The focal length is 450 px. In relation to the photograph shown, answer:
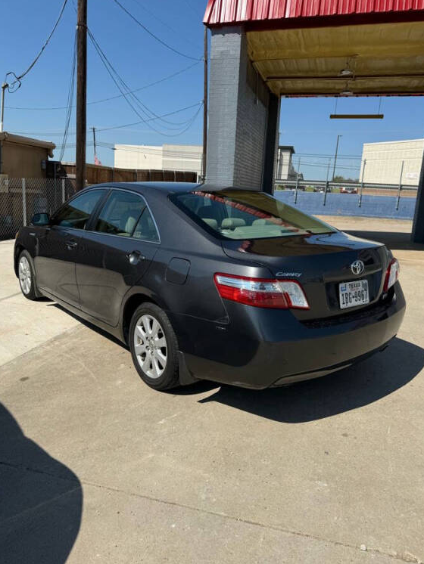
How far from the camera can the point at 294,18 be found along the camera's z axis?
27.0ft

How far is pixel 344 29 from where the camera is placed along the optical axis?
8896mm

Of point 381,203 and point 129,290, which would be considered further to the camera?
point 381,203

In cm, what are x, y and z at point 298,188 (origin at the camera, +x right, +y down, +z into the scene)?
(559, -604, 2911)

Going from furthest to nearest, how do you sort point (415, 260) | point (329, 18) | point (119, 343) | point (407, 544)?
1. point (415, 260)
2. point (329, 18)
3. point (119, 343)
4. point (407, 544)

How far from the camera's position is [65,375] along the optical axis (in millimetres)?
3697

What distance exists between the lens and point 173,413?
313cm

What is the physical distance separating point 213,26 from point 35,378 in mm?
7740

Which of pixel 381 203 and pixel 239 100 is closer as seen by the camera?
pixel 239 100

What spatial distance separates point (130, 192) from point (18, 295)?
2.99 metres

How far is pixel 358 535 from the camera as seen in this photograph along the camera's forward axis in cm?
210

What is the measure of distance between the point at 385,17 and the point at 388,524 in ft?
28.5

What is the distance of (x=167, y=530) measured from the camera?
6.95 ft

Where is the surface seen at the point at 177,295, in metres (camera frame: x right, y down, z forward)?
(-0.23, 0.09, 3.01)

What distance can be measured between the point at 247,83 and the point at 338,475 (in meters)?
9.16

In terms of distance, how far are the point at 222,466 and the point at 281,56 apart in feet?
34.5

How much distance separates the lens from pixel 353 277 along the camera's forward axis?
9.80 feet

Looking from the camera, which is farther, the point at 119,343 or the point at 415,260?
the point at 415,260

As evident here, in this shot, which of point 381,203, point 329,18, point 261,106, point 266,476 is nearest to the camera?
point 266,476

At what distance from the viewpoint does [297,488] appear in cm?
242

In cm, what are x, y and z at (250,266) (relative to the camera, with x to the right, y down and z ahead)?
(23, -9, 270)

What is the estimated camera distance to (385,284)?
3.34m

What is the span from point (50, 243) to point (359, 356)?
334 centimetres
